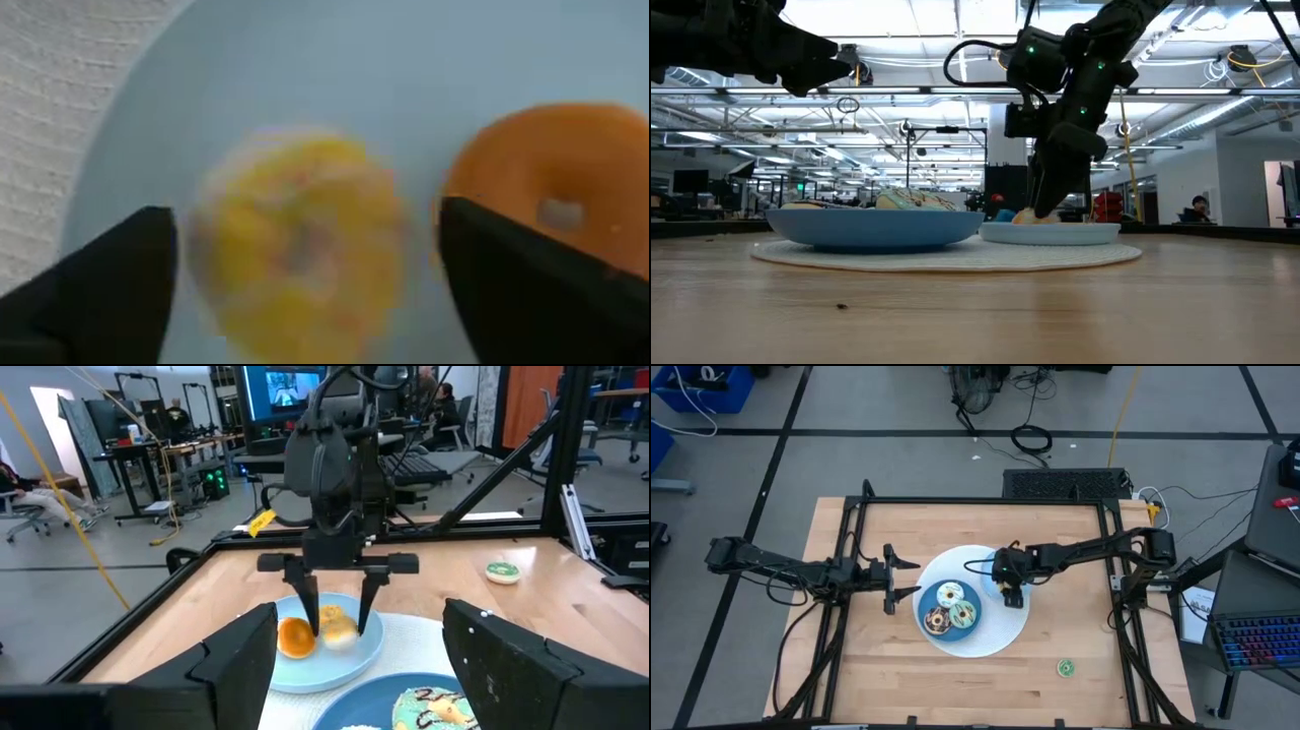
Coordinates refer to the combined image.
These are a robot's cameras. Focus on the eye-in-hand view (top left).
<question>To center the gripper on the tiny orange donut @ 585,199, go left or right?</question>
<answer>Right</answer>
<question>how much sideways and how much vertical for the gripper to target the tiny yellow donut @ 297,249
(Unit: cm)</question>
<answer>0.2 centimeters to the left, 0.9 centimeters down</answer>
